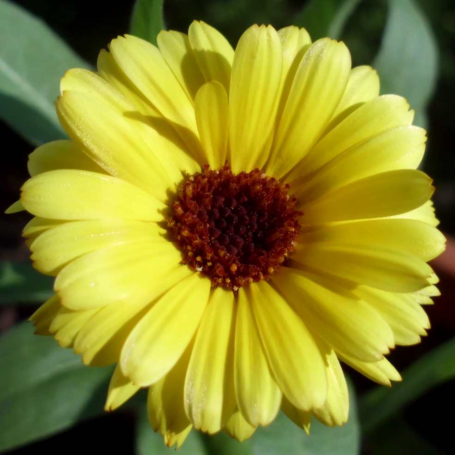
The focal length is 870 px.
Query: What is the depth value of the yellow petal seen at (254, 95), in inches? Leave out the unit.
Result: 4.3
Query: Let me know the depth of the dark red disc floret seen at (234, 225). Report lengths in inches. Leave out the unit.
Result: 4.9
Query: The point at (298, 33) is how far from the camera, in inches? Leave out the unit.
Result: 4.4
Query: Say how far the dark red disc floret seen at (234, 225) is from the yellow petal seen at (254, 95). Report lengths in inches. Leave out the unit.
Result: 0.9
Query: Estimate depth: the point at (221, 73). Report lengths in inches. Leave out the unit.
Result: 4.3
